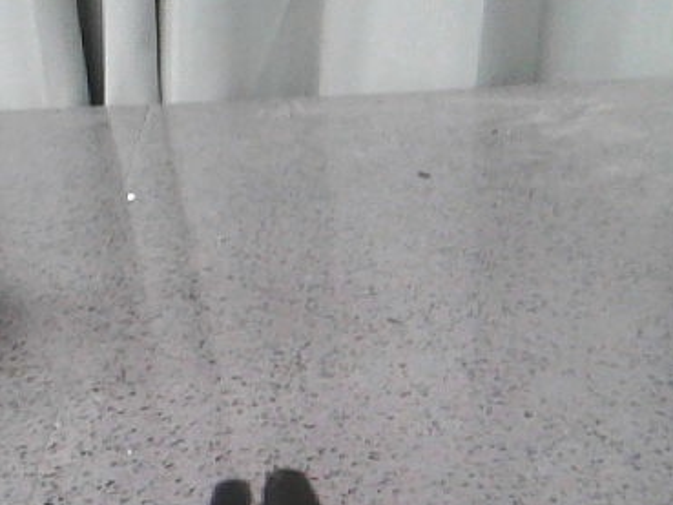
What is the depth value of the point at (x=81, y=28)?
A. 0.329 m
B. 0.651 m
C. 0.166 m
B
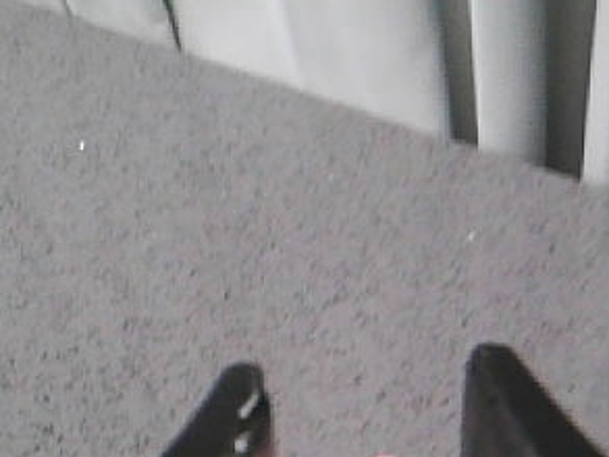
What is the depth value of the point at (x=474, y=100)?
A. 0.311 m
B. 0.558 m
B
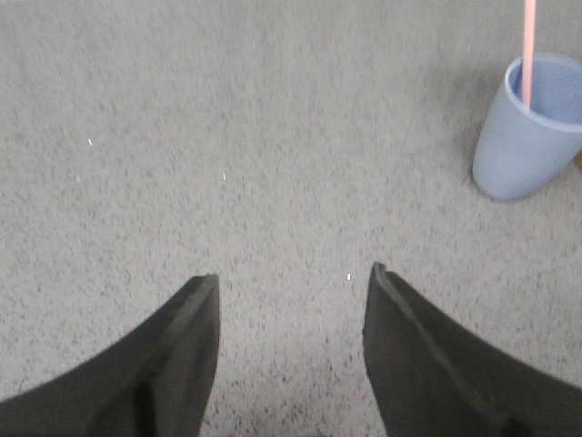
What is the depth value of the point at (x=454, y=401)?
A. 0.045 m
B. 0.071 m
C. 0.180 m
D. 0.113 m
B
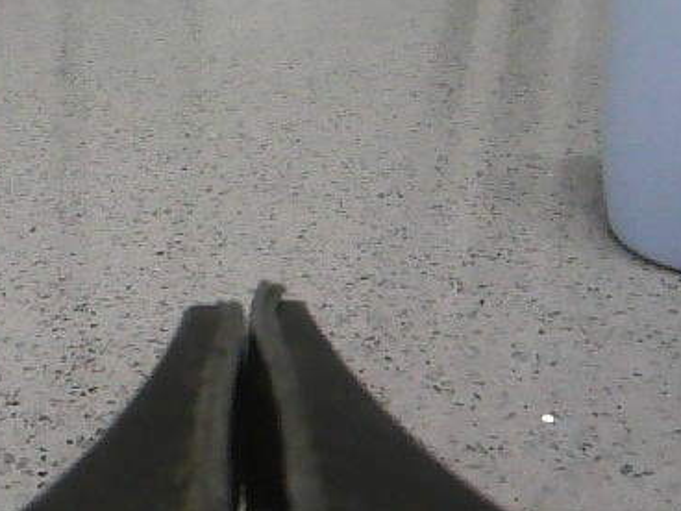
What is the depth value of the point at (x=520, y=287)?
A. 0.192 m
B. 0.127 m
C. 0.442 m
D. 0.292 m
D
